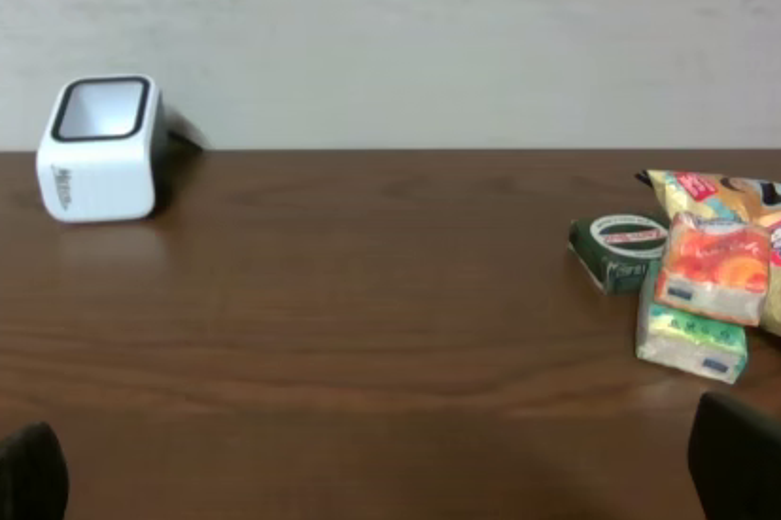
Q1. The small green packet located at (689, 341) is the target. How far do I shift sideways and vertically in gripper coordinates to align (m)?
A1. right 0.177 m / down 0.116 m

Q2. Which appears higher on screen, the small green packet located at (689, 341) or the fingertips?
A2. the small green packet located at (689, 341)

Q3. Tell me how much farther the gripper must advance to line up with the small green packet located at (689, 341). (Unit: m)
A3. 0.208 m

